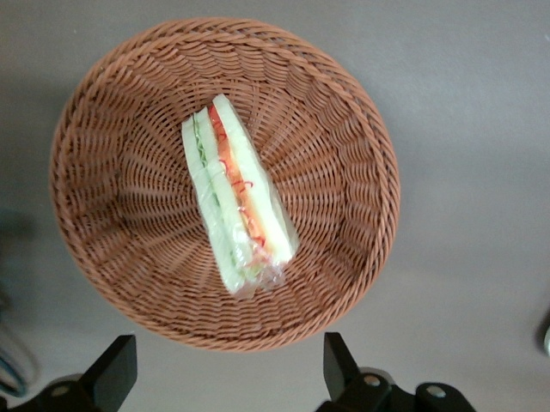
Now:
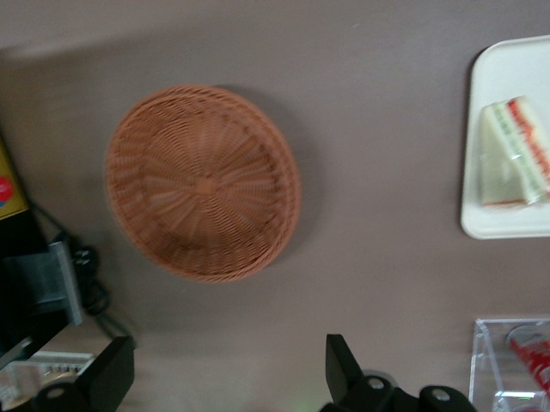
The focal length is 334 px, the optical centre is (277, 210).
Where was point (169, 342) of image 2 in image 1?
hidden
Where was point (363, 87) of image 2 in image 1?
[513, 130]
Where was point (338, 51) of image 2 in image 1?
[506, 64]
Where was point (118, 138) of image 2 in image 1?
[105, 73]
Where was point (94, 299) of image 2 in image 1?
out of view
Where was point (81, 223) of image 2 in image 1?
out of view
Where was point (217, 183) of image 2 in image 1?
hidden
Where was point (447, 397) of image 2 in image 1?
on the gripper
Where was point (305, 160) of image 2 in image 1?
hidden
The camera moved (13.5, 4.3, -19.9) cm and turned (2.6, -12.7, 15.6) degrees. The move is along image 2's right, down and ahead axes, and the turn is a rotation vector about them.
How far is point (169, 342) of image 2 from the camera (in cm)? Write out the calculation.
Same point in image 1: hidden, so can't triangulate
Estimated depth ≈ 65.2 cm
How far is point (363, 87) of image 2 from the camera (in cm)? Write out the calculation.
Same point in image 1: (513, 130)
Lens distortion: small
Corrected for the turn = (513, 130) rotated by (-2.6, 12.7, -15.6) degrees = (603, 48)
Shift in x = 603 - 363 = 240 px
Pixels from centre = 603 - 277 = 326 px
Depth = (focal length * move right - pixels from centre * move ahead) / shift = (334 * 13.5 - 326 * (-19.9)) / 240 = (4509 - (-6487.4)) / 240 = 10996.4 / 240 = 45.8 cm
